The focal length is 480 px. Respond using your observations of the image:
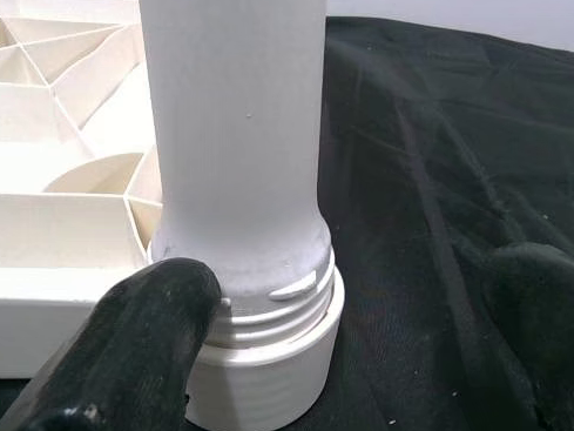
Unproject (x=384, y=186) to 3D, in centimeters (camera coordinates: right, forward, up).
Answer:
(4.9, 23.5, 1.5)

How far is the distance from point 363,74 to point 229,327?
33.3 centimetres

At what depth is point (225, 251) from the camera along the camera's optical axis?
101 mm

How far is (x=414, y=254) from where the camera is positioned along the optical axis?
0.188 meters

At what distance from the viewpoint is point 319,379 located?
0.125 meters

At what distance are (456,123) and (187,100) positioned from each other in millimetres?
263

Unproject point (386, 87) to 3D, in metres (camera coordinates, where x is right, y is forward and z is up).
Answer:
(0.079, 0.372, 0.101)

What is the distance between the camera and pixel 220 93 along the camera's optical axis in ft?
0.274

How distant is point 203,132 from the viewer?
0.088m

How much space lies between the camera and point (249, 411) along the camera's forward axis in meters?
0.116

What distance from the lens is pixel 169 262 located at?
8.7 centimetres

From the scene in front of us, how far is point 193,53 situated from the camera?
8.1 cm

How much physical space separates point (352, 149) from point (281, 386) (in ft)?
0.588

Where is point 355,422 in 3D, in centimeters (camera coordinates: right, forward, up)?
(1.8, 12.5, -5.5)

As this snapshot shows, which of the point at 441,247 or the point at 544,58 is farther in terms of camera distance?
the point at 544,58

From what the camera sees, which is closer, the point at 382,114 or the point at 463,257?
the point at 463,257

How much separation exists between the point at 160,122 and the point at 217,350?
5.1 centimetres

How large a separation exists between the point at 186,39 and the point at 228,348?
0.067 metres

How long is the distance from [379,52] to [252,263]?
0.403 meters

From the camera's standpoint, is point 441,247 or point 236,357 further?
point 441,247

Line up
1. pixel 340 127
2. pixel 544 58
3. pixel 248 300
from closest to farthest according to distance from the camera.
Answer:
pixel 248 300 → pixel 340 127 → pixel 544 58

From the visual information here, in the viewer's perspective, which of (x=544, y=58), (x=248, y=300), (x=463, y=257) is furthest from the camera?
(x=544, y=58)

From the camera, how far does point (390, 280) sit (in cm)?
17.3
